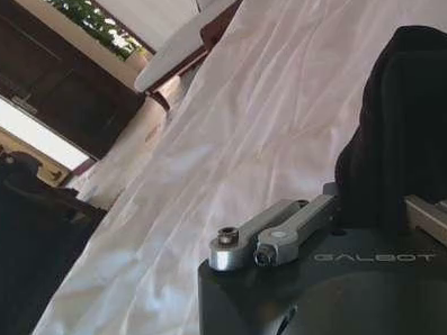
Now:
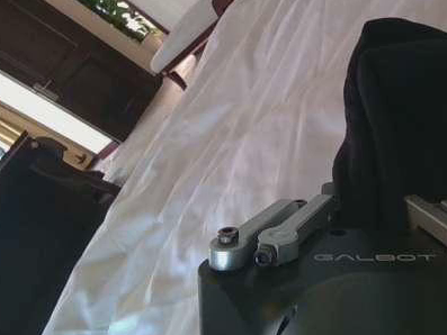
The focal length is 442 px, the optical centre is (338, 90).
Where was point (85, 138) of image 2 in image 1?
[60, 154]
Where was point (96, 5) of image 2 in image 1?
[83, 20]
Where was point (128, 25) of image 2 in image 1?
[114, 41]
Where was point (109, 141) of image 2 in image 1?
[86, 157]
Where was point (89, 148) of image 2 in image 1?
[64, 165]
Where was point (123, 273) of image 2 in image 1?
[100, 306]
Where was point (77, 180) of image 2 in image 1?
[50, 198]
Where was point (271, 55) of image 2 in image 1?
[253, 103]
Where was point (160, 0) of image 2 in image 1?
[148, 20]
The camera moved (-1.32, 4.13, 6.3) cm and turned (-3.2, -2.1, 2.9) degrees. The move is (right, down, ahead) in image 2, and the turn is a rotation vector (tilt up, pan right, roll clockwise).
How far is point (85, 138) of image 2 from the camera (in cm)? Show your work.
In image 1: (60, 154)
Lens distortion: small
Corrected for the turn = (60, 154) rotated by (3.2, 2.1, -2.9) degrees = (87, 141)
Disparity in y = 141 - 138 = 3 px, too small to triangulate
Estimated depth ~ 461.0 cm
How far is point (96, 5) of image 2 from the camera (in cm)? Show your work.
In image 1: (83, 20)
Lens distortion: small
Corrected for the turn = (83, 20) rotated by (3.2, 2.1, -2.9) degrees = (98, 9)
Disparity in y = 9 - 5 = 4 px, too small to triangulate
Estimated depth ~ 509.3 cm
